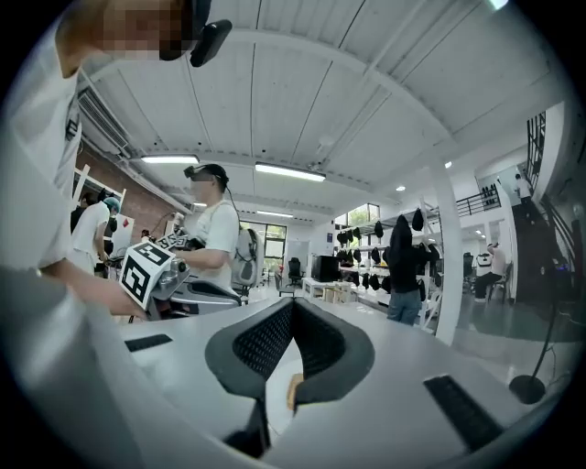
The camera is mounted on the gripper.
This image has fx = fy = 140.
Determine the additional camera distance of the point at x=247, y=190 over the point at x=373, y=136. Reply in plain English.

Around 6.4 ft deeper.

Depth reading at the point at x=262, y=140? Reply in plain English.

Approximately 5.5 ft.

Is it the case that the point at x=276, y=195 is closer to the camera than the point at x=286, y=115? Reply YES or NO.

NO

